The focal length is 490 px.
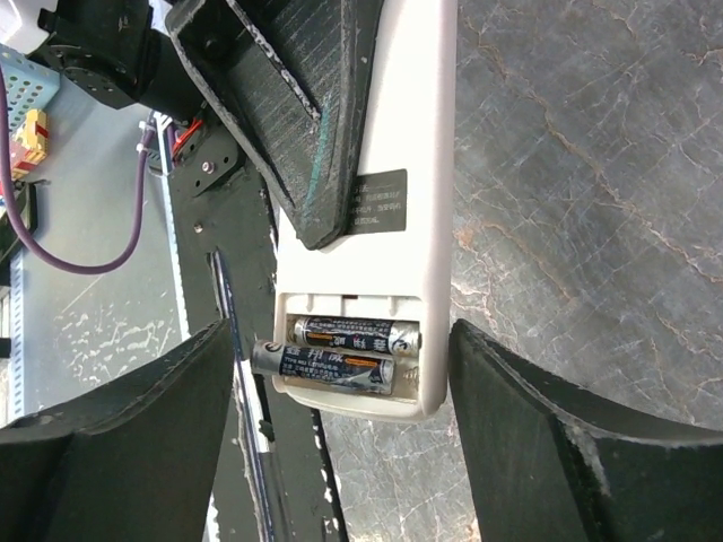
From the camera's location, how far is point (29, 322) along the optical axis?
0.616 m

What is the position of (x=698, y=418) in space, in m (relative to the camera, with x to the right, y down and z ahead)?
(0.140, 0.062, 0.206)

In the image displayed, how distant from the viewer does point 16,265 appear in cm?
67.1

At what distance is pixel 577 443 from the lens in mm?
66

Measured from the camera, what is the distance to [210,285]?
404mm

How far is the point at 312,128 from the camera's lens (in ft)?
0.453

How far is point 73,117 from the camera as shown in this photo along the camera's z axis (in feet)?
2.075

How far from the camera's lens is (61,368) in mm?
546

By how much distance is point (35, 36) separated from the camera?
0.318 m

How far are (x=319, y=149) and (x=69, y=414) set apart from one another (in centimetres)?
9.0

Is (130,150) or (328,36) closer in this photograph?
(328,36)

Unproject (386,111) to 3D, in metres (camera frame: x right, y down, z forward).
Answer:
(0.007, -0.044, 0.134)

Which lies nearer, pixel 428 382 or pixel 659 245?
pixel 428 382

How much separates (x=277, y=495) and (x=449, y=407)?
5.76 inches

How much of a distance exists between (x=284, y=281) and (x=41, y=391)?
0.572 metres

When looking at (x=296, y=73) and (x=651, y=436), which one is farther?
(x=296, y=73)

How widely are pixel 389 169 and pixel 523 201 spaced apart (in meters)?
0.154

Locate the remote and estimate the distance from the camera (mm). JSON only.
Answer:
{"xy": [382, 136], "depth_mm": 134}
